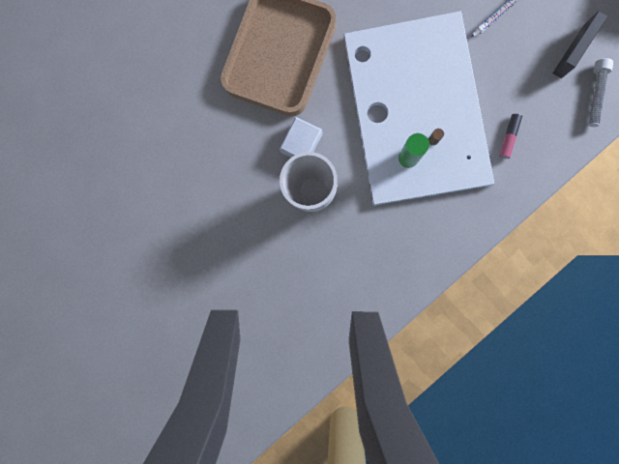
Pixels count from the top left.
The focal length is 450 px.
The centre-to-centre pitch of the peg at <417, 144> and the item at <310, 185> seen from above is 101 mm.
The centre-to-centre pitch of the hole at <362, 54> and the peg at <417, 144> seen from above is 116 mm.
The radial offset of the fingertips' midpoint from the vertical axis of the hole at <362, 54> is 226 mm.
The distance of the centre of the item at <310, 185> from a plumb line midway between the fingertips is 84 mm.
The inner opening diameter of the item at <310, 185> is 44 mm.
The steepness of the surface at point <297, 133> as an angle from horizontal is 0 deg.
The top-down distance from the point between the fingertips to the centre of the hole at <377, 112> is 170 mm.
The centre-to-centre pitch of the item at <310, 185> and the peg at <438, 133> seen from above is 130 mm.
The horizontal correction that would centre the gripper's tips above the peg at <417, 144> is 140 mm.
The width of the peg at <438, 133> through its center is 11 mm.
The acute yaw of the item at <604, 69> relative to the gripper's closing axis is 80 deg.
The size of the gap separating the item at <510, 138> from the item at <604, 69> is 62 mm.
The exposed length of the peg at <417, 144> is 54 mm.
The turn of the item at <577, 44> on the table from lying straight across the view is 57 deg.
